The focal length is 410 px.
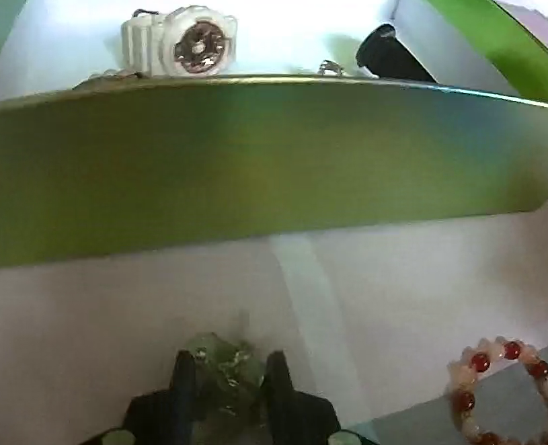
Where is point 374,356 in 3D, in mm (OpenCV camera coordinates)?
(37, 47, 139)

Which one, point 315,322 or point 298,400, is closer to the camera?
point 298,400

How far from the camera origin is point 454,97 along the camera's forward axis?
4.67 inches

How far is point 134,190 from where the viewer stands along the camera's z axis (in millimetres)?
119

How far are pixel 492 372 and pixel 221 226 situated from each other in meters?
0.122

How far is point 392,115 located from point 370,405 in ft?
0.308

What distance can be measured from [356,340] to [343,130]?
7.2cm

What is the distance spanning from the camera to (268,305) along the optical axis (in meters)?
0.143

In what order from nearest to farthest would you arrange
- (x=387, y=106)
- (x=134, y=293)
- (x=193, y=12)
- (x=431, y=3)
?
(x=387, y=106) → (x=134, y=293) → (x=193, y=12) → (x=431, y=3)

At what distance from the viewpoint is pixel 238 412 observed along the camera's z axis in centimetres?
11.8

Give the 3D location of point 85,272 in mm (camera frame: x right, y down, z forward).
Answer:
(-68, 17, 137)

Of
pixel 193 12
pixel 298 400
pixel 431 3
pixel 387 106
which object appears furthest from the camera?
pixel 431 3

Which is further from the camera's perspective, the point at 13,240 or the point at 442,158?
the point at 442,158

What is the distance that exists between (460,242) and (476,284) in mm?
22

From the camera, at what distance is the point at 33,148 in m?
0.094

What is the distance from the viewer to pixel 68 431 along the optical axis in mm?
104

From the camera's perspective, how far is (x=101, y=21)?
241 millimetres

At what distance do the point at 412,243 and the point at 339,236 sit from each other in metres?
0.034

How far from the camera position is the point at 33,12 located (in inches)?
7.84

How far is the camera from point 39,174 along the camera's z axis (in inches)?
4.02

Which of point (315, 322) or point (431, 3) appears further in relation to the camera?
point (431, 3)

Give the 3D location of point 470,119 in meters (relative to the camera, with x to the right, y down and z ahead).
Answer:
(0.068, -0.036, 0.129)

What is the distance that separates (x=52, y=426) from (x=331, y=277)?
11.2 cm
